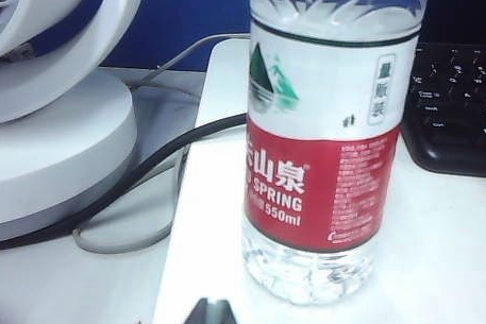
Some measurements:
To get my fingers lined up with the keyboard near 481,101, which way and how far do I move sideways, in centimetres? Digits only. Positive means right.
16.6
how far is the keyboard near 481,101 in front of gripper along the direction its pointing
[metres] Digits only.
0.246
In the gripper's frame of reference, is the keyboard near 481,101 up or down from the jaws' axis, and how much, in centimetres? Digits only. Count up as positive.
-8.4
